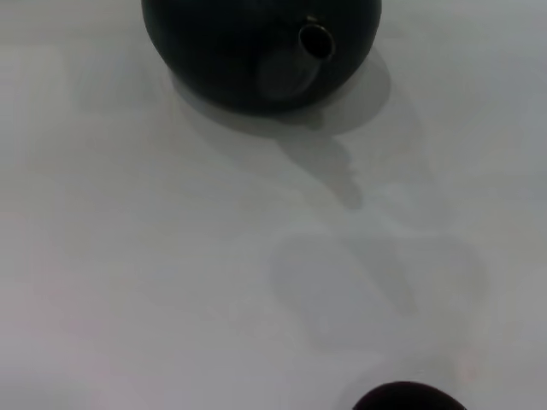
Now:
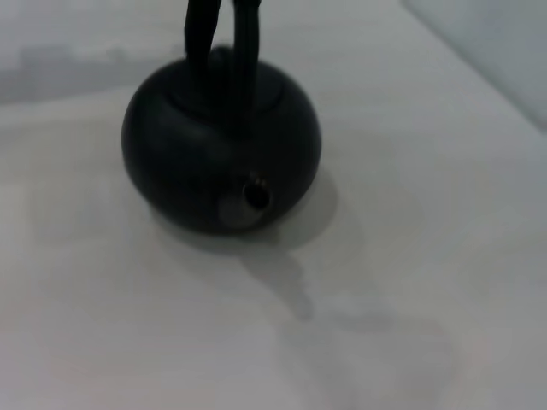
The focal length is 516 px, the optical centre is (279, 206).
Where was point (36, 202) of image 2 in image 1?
[45, 68]
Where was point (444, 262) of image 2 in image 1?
[511, 157]
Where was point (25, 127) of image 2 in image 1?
out of view
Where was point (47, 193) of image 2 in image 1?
[57, 59]
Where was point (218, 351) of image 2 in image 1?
[253, 237]
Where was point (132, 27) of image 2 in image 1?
out of view
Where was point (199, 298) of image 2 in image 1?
[231, 181]
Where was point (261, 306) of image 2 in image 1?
[301, 193]
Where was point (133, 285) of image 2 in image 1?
[157, 163]
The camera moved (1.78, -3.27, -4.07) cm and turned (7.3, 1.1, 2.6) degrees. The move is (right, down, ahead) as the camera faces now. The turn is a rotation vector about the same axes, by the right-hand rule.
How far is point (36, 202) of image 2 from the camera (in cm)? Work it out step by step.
Match in image 1: (45, 68)
Lens distortion: small
With the camera's turn undone = (45, 68) rotated by (-7.3, -1.1, -2.6) degrees = (34, 146)
Parallax in y = 146 - 202 = -56 px
Pixels from centre = 146 - 206 = -60 px
Depth = (focal length * move down - pixels from centre * move ahead) / parallax = (516 * (-3.27) - (-60) * (-4.07)) / (-56) = (-1687.32 - 244.2) / (-56) = -1931.52 / (-56) = 34.5 cm
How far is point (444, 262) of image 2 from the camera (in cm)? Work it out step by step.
Match in image 1: (511, 157)
Lens distortion: small
With the camera's turn undone = (511, 157) rotated by (-7.3, -1.1, -2.6) degrees = (497, 213)
Parallax in x = 497 - 444 = 53 px
Pixels from centre = 497 - 279 = 218 px
Depth = (focal length * move right - pixels from centre * move ahead) / parallax = (516 * 1.78 - 218 * (-4.07)) / 53 = (918.48 - (-887.26)) / 53 = 1805.74 / 53 = 34.1 cm
